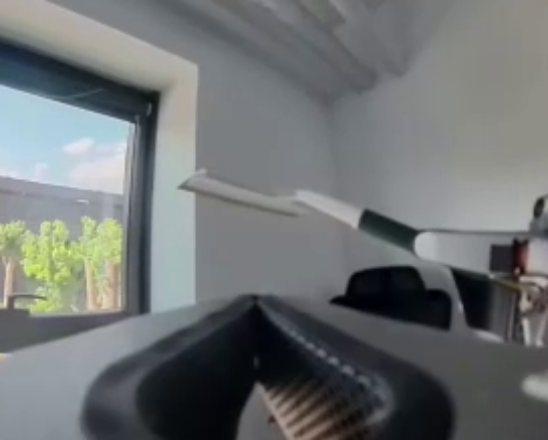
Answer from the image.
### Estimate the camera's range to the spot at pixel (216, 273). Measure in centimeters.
87.4 cm

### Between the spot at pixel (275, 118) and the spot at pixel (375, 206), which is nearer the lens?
the spot at pixel (275, 118)

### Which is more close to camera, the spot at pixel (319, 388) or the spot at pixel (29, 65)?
the spot at pixel (319, 388)

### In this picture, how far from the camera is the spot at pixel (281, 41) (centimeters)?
108.2 cm

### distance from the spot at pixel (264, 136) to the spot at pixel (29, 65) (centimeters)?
84.8 cm

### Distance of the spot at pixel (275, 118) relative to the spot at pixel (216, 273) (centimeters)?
67.3 cm

